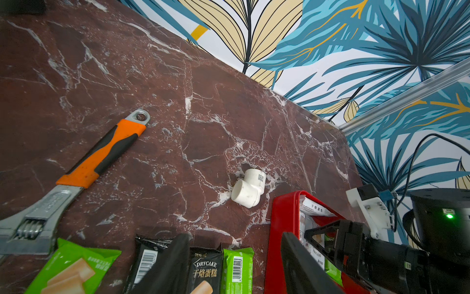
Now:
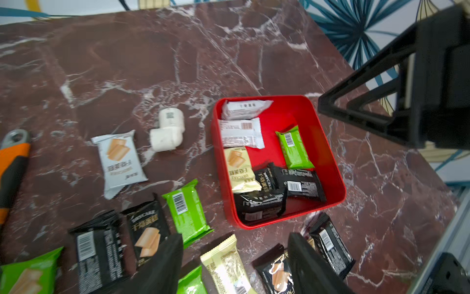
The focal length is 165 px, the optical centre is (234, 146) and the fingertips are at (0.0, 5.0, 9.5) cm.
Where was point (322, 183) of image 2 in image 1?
out of view
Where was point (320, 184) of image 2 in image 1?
out of view
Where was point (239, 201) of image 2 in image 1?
out of view
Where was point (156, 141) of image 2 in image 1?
[243, 193]
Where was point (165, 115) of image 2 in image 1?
[257, 176]
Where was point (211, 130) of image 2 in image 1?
[273, 206]
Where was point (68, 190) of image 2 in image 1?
[150, 189]
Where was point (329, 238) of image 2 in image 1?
out of view
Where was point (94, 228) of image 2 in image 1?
[158, 249]
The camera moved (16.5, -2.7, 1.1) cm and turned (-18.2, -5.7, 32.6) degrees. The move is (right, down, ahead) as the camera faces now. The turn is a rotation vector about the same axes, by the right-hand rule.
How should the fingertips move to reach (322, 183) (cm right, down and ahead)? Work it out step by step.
Same point in image 1: out of view, so can't triangulate
Depth by eye ≈ 29.6 cm
Right of the camera ≈ 15.9 cm
Down from the camera ≈ 6.3 cm
From the fingertips = (right, down, depth) − fingertips = (15.9, 6.3, 29.6) − (0.0, 5.0, 9.5) = (15.9, 1.3, 20.1) cm
Between the fingers? no
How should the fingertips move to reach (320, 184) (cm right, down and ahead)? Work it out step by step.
Same point in image 1: out of view, so can't triangulate
Depth by eye ≈ 29.9 cm
Right of the camera ≈ 15.6 cm
Down from the camera ≈ 6.5 cm
From the fingertips = (right, down, depth) − fingertips = (15.6, 6.5, 29.9) − (0.0, 5.0, 9.5) = (15.6, 1.5, 20.4) cm
Between the fingers? no
